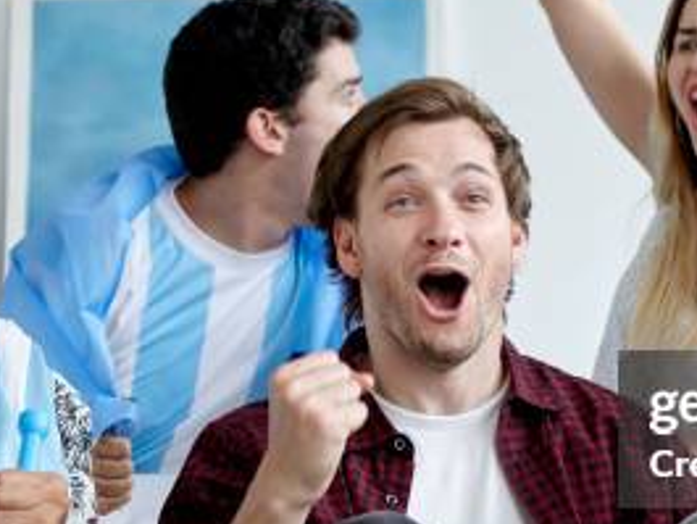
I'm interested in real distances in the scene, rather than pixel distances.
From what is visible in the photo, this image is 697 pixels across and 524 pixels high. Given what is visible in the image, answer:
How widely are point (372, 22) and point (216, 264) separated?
62 centimetres

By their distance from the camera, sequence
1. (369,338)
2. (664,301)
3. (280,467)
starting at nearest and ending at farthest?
(280,467), (369,338), (664,301)

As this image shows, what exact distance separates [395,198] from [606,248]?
133 centimetres

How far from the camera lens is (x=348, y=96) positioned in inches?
124

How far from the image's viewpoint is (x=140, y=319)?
9.83 ft

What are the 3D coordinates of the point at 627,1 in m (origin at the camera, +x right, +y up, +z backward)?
(0.43, 0.40, -3.42)

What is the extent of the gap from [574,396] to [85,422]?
0.49 m

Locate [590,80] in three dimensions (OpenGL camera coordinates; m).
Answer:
(0.33, 0.25, -2.99)

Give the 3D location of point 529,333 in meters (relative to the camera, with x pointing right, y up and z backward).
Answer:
(0.28, -0.11, -3.37)

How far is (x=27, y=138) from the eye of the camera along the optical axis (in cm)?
348

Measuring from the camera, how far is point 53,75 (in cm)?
349

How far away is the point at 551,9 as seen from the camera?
10.0 ft

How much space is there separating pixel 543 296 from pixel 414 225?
1.35 meters

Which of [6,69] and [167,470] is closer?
[167,470]

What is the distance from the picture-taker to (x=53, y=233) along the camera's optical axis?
307 centimetres

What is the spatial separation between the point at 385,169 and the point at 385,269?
4.3 inches

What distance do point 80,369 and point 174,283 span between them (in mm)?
179

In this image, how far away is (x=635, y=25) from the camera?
341 cm

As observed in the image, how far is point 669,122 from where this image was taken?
9.02 feet

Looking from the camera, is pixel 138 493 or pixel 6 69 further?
pixel 6 69

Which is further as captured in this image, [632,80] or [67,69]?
[67,69]

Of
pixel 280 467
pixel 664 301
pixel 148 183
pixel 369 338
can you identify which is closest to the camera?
pixel 280 467

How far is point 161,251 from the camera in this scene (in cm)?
304
